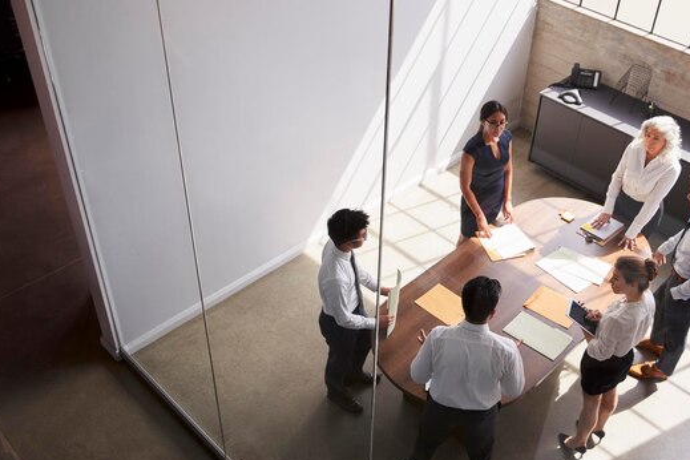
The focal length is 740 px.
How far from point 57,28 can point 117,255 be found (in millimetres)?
1362

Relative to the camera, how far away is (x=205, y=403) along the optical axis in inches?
167

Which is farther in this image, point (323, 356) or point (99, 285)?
point (99, 285)

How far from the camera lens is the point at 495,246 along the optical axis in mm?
3660

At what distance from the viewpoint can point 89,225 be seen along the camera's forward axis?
4.18m

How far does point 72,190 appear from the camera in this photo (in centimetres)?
403

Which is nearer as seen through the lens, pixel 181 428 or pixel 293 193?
pixel 293 193

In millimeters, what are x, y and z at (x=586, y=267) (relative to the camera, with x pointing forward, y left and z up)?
(3690, -1220, -191)

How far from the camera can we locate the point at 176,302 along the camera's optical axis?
4.32 m

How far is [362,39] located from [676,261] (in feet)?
5.87

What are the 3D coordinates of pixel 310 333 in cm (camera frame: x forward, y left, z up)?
(330, 15, -46)

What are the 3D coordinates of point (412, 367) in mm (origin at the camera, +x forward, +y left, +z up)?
(2963, -273, -553)

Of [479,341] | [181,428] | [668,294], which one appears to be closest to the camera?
[479,341]

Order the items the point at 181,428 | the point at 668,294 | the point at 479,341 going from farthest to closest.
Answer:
1. the point at 181,428
2. the point at 668,294
3. the point at 479,341

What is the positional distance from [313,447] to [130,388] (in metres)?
1.71

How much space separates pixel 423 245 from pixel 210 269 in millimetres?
1401

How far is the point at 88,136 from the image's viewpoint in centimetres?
388

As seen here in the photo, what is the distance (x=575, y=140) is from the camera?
156 inches

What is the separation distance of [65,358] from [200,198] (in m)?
1.69

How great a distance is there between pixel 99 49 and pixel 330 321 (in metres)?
1.78

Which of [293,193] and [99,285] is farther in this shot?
[99,285]

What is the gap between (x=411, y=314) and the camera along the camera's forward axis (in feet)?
9.75

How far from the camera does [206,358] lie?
13.6ft
